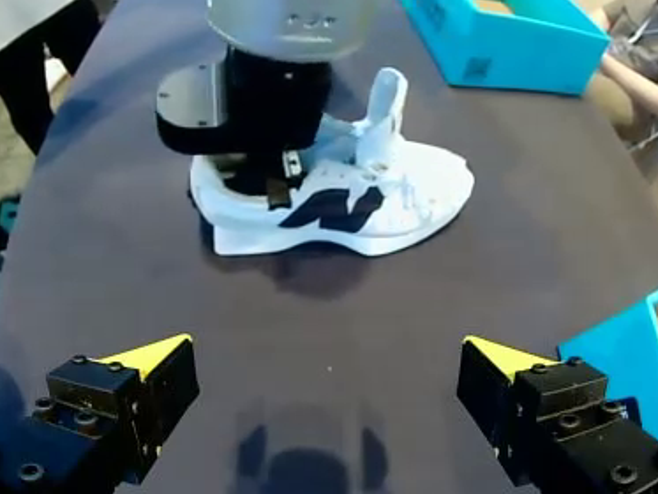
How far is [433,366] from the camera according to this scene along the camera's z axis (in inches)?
13.10

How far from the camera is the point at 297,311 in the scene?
1.152 ft

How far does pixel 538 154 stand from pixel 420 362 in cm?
35.1

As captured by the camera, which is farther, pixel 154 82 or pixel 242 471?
pixel 154 82

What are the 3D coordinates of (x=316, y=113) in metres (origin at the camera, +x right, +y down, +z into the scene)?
(-0.008, -0.088, 0.235)

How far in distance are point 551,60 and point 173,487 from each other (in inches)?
29.61

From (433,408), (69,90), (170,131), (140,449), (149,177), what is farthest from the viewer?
(69,90)

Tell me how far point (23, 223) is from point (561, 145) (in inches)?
30.90

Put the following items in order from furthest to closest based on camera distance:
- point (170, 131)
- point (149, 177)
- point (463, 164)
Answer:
point (149, 177)
point (463, 164)
point (170, 131)

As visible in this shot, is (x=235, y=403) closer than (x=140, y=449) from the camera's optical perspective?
No

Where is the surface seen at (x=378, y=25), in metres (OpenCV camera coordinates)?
(0.092, -0.405, 0.593)

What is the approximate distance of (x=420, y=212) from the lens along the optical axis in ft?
1.199

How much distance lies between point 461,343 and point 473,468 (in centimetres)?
12.8

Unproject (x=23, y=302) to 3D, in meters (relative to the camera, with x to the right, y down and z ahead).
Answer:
(-0.354, 0.077, 0.323)

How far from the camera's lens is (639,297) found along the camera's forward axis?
0.368 m

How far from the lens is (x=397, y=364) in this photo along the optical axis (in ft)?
1.091

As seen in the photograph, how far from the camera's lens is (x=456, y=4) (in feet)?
1.437

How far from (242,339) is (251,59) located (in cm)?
24.6

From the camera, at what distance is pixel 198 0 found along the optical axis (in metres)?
0.625

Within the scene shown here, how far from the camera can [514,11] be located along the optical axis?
2.183 feet

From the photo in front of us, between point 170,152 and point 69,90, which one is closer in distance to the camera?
point 170,152

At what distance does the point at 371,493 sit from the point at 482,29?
1.865 ft

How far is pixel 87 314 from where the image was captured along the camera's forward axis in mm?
329
